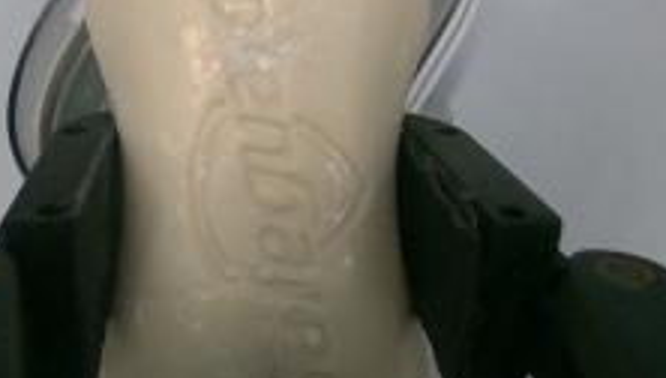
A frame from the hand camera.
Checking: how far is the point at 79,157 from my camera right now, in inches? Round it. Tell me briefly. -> The depth of the point at 79,157 is 3 in.
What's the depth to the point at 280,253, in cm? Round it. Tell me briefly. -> The distance between the lens and the point at 280,253 is 9 cm.
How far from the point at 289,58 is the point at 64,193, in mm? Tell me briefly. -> Taking depth into account, the point at 64,193 and the point at 289,58 are 35 mm apart.
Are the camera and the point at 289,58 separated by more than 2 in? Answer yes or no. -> Yes.
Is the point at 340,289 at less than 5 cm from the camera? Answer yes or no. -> No.
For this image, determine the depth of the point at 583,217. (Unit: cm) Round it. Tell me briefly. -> The point at 583,217 lies at roughly 21 cm from the camera.
